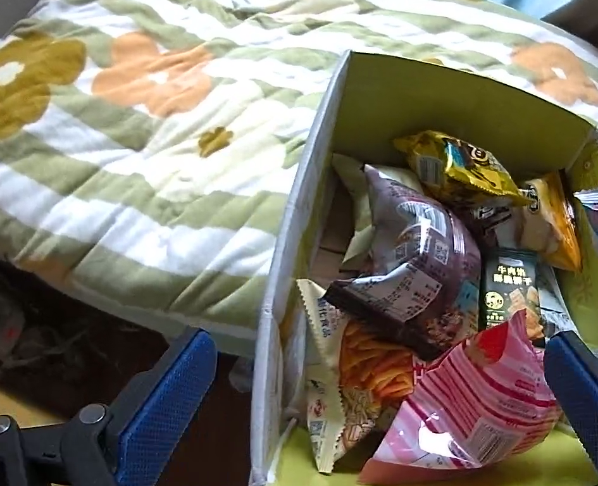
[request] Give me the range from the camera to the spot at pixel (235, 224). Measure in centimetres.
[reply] 57.4 centimetres
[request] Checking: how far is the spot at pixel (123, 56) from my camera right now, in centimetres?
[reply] 70.5 centimetres
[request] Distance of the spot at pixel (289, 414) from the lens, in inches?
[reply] 10.8 inches
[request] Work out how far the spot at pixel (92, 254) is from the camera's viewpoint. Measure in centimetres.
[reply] 55.5 centimetres
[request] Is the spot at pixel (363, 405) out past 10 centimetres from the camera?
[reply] Yes
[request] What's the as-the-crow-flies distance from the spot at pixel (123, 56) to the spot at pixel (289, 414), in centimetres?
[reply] 76.8 centimetres
